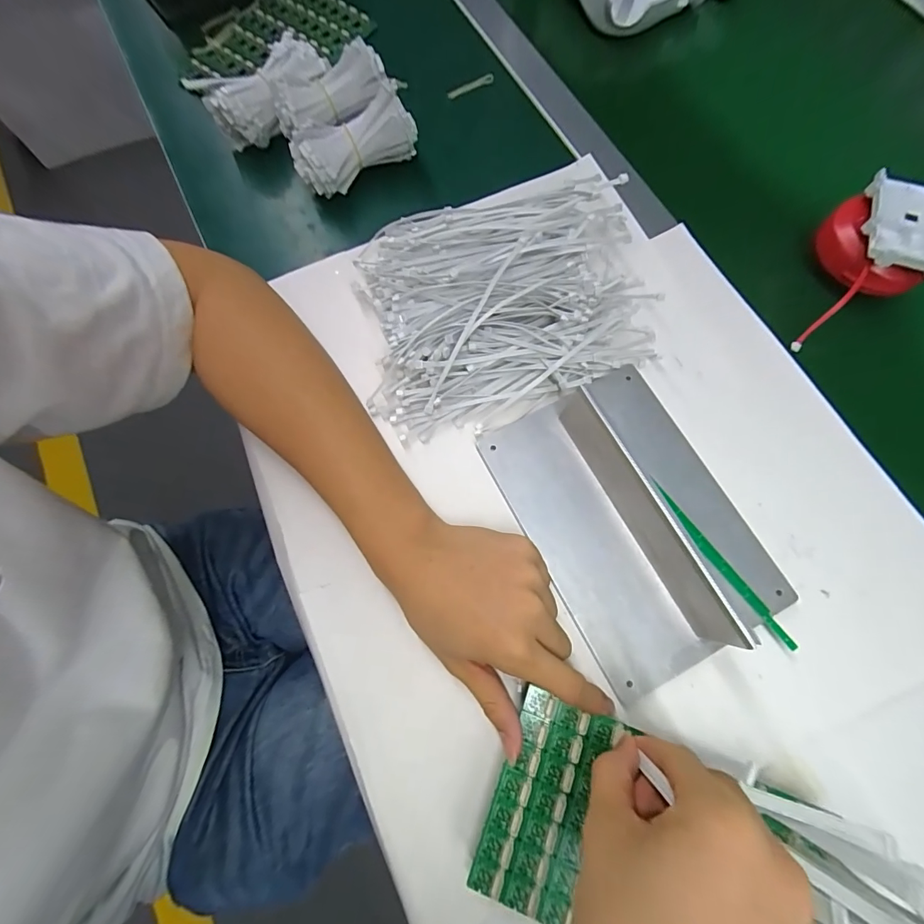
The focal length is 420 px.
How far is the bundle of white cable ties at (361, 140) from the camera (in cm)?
36.9
